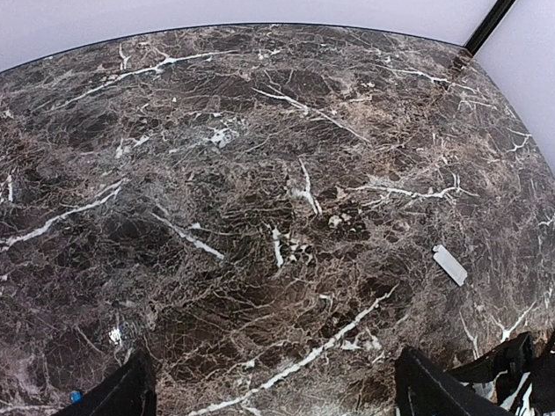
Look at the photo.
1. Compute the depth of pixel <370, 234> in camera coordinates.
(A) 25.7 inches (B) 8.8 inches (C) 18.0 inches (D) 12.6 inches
D
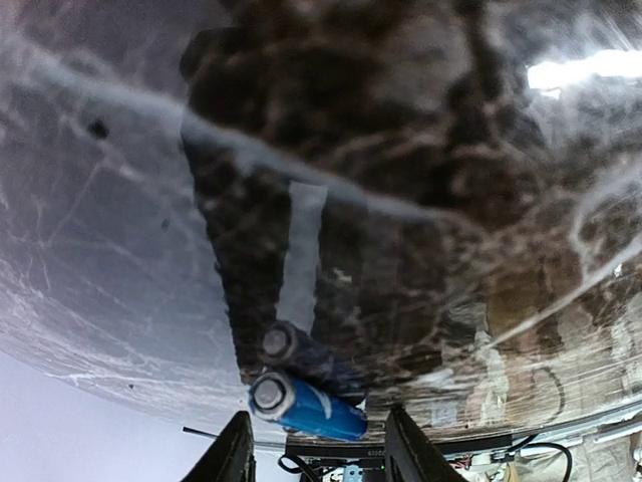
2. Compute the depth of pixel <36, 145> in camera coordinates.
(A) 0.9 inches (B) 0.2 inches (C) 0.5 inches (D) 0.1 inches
A
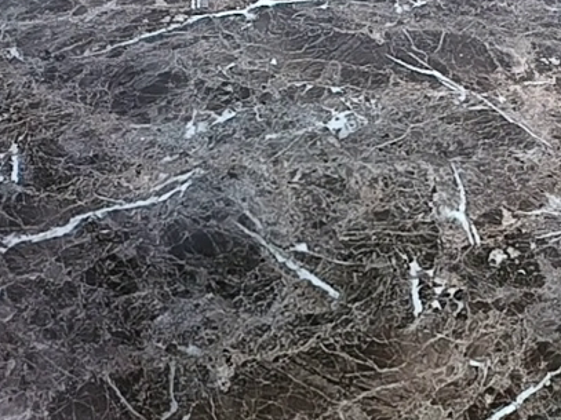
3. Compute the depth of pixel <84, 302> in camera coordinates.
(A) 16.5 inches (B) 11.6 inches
B
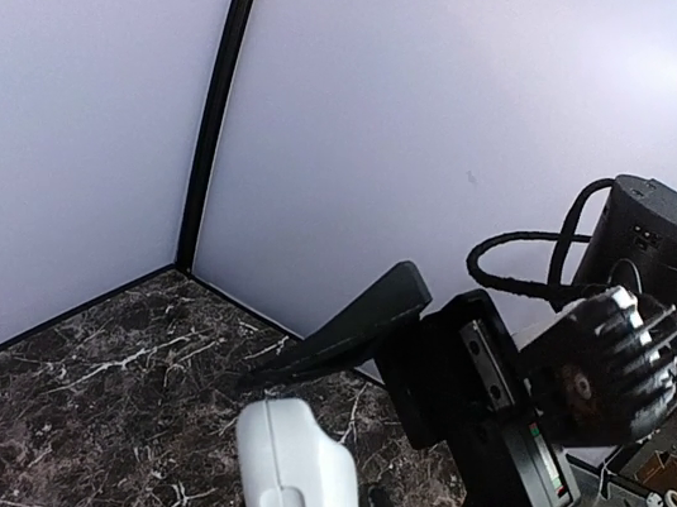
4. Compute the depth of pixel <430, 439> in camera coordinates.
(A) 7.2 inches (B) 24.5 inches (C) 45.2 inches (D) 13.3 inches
A
